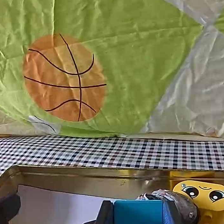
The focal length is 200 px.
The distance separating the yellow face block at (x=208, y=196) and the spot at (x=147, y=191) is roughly 0.066 m.
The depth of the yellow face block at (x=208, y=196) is 0.158 m.
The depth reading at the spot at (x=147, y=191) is 0.196 m.
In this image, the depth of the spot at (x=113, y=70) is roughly 0.314 m.
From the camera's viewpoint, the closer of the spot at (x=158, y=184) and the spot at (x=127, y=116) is the spot at (x=158, y=184).
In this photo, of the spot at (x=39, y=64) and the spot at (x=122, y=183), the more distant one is the spot at (x=39, y=64).
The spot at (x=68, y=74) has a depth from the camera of 0.327 m.
